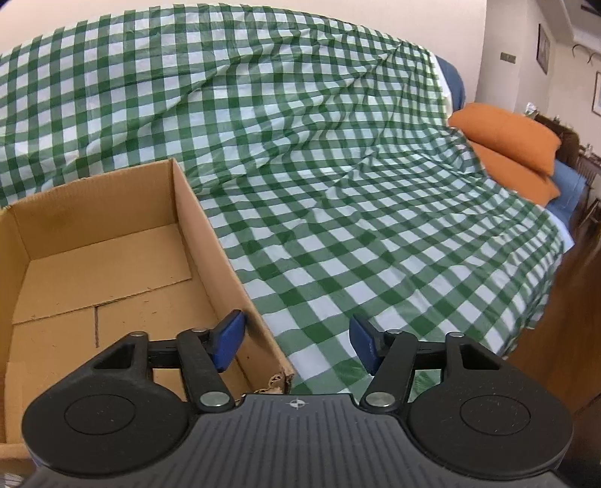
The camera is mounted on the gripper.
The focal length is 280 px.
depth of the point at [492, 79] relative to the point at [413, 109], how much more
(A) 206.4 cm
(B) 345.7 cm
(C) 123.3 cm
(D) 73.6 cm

D

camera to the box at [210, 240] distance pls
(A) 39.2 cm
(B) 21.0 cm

B

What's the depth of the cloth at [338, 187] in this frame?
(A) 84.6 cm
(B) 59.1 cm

B

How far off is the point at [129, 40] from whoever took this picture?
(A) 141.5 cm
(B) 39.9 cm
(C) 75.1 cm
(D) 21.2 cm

B

